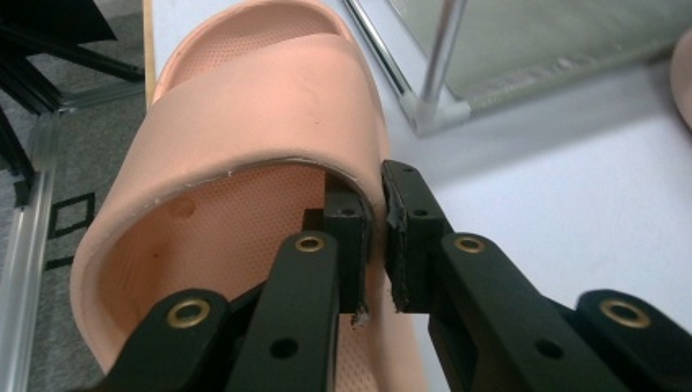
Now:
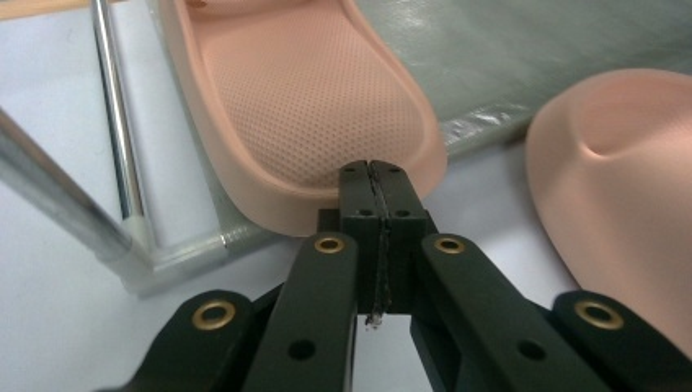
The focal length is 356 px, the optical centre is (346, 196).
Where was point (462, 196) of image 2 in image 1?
[618, 95]
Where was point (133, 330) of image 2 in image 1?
[419, 154]
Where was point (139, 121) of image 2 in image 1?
[383, 39]
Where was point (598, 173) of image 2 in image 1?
out of view
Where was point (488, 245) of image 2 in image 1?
[638, 124]
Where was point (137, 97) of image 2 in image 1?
[376, 23]
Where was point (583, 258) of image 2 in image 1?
out of view
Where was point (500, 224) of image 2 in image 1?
[646, 113]
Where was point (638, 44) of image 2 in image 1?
out of view
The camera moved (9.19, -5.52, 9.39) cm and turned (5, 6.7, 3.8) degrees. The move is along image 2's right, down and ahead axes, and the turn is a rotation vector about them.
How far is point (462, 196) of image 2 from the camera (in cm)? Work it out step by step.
In image 1: (618, 95)
Lens distortion: small
Without the rotation = (618, 95) rotated by (-5, -6.7, -3.8) degrees = (547, 119)
Parallax in x = 547 − 462 = 85 px
Pixels from centre = 547 − 346 = 201 px
Depth = (focal length × move right − pixels from centre × move ahead) / parallax = (356 × 9.19 − 201 × 9.39) / 85 = (3271.64 − 1887.39) / 85 = 1384.25 / 85 = 16.3 cm
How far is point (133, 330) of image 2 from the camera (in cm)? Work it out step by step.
In image 1: (419, 154)
Lens distortion: small
Without the rotation = (419, 154) rotated by (-5, -6.7, -3.8) degrees = (374, 182)
Parallax in x = 374 − 133 = 241 px
Pixels from centre = 374 − 346 = 28 px
Depth = (focal length × move right − pixels from centre × move ahead) / parallax = (356 × 9.19 − 28 × 9.39) / 241 = (3271.64 − 262.92) / 241 = 3008.72 / 241 = 12.5 cm
